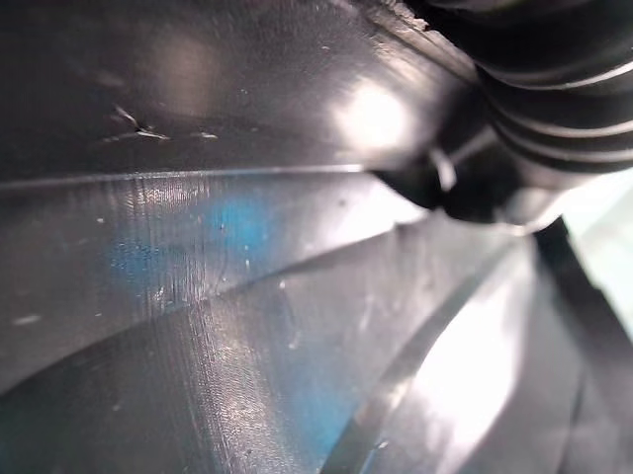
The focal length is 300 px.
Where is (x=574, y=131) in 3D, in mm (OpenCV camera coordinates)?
(51, -23, 60)

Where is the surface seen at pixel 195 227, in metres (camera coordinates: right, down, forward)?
(-0.046, -0.006, 0.105)

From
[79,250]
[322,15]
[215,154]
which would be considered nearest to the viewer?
[322,15]

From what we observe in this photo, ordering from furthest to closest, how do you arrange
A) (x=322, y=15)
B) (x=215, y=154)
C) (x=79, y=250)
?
(x=215, y=154) > (x=79, y=250) > (x=322, y=15)

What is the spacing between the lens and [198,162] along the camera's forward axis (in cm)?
10.7

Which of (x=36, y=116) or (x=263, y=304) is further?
(x=263, y=304)

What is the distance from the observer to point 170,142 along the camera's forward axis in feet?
0.310

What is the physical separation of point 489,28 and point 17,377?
12.6 centimetres

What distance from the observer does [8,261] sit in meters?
0.077

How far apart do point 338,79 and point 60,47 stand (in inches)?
2.56

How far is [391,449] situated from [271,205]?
0.106 meters

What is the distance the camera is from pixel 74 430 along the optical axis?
0.071m

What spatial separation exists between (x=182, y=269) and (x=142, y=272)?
11mm

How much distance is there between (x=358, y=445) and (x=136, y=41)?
0.431ft

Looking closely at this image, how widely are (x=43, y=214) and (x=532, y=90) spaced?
0.417 feet

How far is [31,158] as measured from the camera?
0.079m

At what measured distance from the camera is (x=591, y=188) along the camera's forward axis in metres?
0.075

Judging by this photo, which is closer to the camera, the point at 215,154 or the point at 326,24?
the point at 326,24

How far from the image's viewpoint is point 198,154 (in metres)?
0.104

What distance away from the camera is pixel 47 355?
7.4 centimetres

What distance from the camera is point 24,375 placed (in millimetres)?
70

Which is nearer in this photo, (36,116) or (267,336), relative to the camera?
(36,116)

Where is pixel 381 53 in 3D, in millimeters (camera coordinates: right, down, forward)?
(14, -49, 76)
